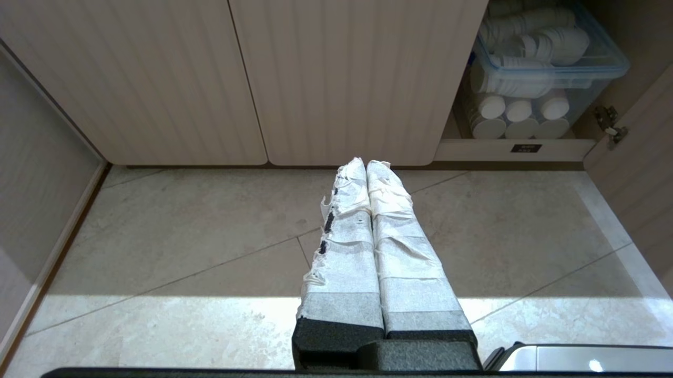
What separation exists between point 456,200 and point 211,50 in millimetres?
677

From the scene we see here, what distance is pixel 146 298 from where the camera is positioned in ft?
2.472

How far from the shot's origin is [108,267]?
2.601ft

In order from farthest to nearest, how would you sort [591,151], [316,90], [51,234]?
1. [591,151]
2. [51,234]
3. [316,90]

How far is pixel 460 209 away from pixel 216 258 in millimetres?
625

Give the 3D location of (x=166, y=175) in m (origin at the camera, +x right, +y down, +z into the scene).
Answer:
(-0.483, -0.055, 0.950)

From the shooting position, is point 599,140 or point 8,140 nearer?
point 8,140

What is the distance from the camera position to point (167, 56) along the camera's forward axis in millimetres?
636

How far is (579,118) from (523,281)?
470 mm

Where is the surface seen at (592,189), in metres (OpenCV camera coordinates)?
(0.692, -0.013, 0.921)

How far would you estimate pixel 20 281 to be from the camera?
712 mm

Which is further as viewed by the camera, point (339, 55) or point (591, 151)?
point (591, 151)

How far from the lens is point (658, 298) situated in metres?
0.747

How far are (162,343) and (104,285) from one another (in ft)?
0.682

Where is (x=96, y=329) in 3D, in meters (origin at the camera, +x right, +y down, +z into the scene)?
(-0.516, 0.287, 0.715)

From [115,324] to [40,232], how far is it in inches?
10.84

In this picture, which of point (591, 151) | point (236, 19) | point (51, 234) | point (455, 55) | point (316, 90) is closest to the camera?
point (236, 19)

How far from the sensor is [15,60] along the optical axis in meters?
0.680

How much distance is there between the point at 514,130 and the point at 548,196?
0.671 ft

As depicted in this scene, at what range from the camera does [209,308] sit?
741 millimetres

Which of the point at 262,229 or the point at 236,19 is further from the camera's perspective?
the point at 262,229

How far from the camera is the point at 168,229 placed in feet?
2.800

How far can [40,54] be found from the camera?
0.635 metres
